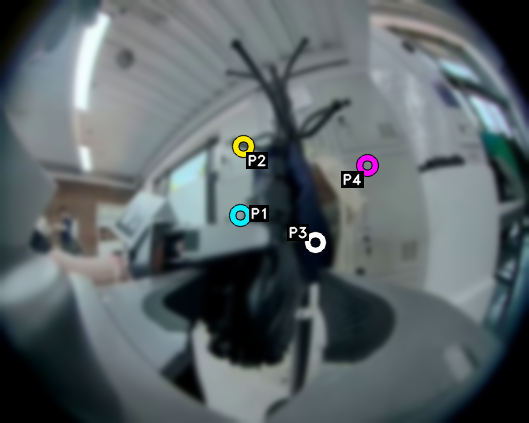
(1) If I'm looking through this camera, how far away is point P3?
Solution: around 17.2 centimeters
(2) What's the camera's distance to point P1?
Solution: around 56.6 centimeters
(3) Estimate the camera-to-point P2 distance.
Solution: around 26.3 centimeters
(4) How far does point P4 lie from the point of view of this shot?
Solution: around 34.0 centimeters
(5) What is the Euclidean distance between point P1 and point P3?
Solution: around 43.2 centimeters
